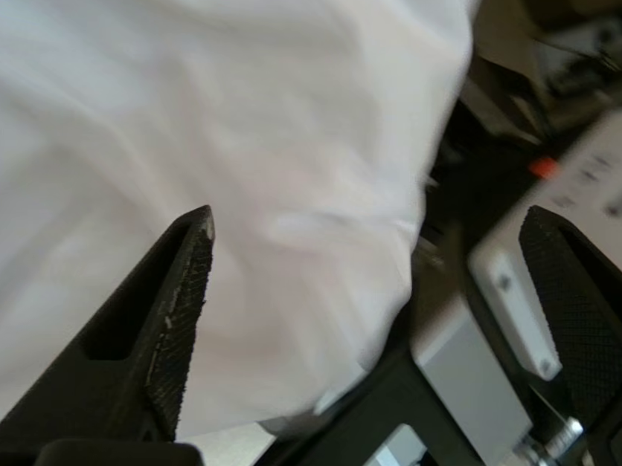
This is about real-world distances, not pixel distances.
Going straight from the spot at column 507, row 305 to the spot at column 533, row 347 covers 5 cm.
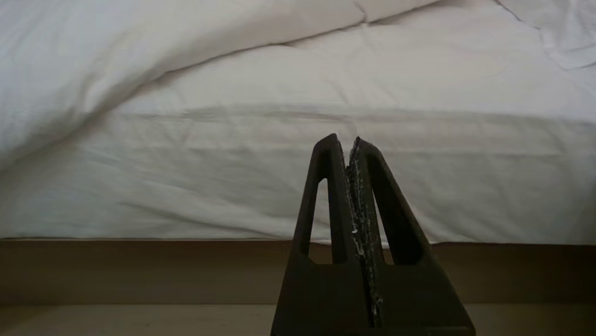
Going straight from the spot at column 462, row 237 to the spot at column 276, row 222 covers 29 cm.
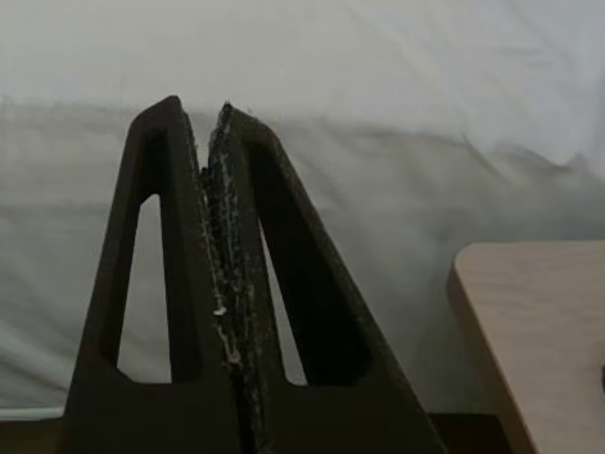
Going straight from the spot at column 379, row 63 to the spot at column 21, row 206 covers 20 cm.
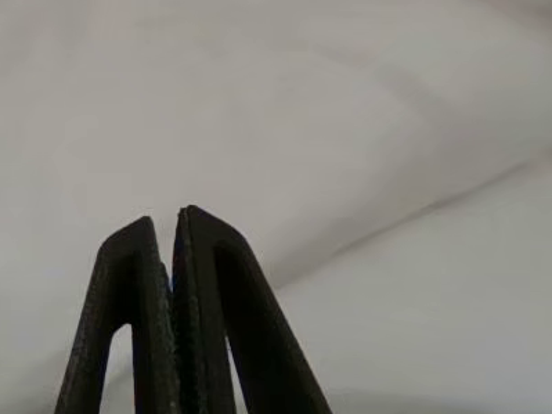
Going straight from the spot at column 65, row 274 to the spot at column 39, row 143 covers 9 cm.
